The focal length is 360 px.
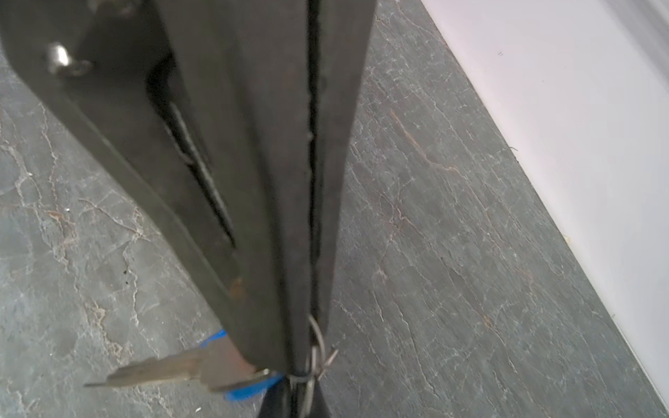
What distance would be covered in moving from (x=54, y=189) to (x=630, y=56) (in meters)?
0.602

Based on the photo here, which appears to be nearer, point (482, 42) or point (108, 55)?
point (108, 55)

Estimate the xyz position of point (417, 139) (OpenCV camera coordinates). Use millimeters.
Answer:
(97, -79, 440)

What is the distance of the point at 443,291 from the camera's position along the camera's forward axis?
1.194ft

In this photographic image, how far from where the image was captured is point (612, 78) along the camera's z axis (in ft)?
1.541

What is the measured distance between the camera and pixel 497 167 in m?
0.500

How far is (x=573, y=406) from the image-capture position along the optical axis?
1.285 ft

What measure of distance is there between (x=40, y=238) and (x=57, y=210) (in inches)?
0.80

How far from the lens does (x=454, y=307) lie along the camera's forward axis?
0.364 m

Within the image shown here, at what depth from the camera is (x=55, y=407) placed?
0.605 ft

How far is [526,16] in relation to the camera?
1.705 feet

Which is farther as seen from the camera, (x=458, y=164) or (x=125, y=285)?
(x=458, y=164)

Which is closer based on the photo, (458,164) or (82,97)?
(82,97)

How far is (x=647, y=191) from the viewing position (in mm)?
468

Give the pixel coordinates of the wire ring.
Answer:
(315, 351)

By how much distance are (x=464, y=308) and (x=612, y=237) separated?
0.264 meters

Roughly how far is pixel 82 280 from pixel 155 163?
19.8cm

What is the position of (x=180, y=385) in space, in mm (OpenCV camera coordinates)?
(-98, 104, 220)
